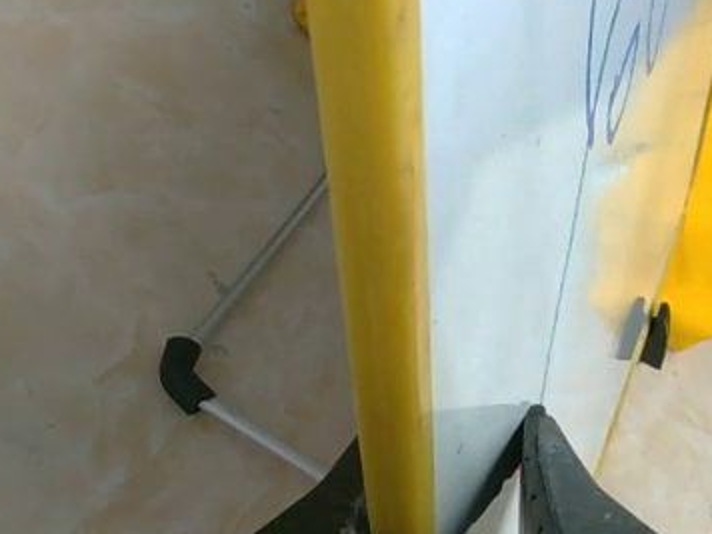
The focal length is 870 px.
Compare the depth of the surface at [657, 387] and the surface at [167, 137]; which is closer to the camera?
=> The surface at [167, 137].
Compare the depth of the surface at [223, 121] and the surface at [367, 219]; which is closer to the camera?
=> The surface at [367, 219].
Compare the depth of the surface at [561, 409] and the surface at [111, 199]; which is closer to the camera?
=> The surface at [561, 409].
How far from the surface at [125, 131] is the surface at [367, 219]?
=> 0.274 meters.
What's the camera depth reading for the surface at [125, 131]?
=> 0.326 meters.
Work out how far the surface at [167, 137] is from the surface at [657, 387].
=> 0.245 meters.
